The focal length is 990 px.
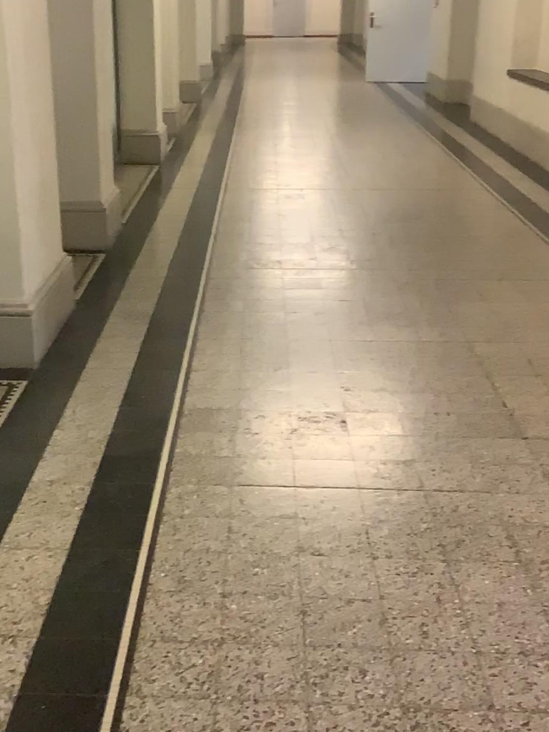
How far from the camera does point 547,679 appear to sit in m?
2.28

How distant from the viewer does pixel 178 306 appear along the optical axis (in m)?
4.77

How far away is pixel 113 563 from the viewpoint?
2.68 m

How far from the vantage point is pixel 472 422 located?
3617mm

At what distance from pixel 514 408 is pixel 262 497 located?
1184mm

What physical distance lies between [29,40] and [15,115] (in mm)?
294

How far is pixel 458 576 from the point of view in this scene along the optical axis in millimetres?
2674

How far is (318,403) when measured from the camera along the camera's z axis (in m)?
3.72

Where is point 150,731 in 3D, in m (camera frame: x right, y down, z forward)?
(-0.26, 0.76, 2.07)

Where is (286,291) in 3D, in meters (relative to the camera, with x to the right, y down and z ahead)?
(0.06, -0.37, 4.97)

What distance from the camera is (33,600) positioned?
2.50 m

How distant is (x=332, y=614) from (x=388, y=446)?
1.01 m

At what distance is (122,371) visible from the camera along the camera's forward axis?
157 inches

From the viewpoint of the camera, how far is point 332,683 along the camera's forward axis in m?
2.24

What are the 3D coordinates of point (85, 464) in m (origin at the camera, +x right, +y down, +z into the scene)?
(-0.62, 0.32, 3.21)
